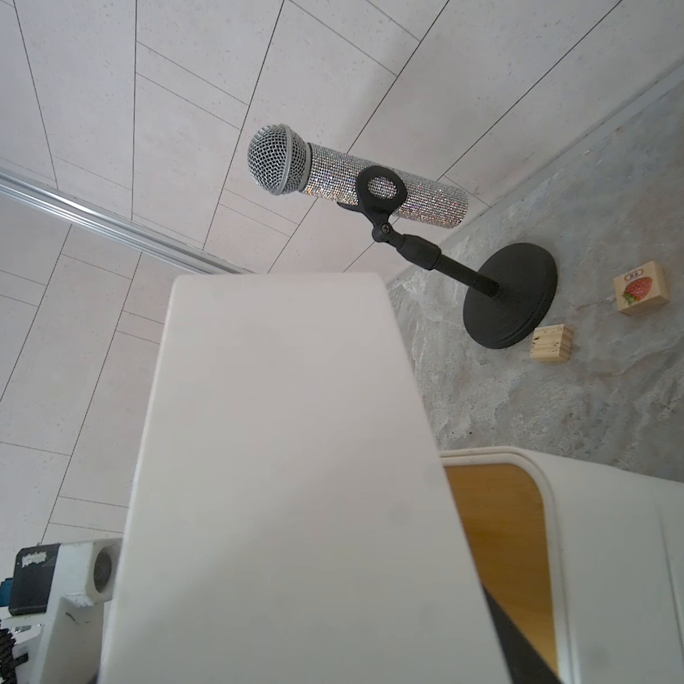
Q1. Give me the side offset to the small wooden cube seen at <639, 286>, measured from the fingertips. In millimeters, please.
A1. Maybe 249 mm to the right.

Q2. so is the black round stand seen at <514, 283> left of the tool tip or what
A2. No

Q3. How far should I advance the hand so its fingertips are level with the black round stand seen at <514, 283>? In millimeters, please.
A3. 354 mm along the approach axis.

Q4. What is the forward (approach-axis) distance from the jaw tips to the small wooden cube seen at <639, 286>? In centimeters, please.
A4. 23.7 cm.

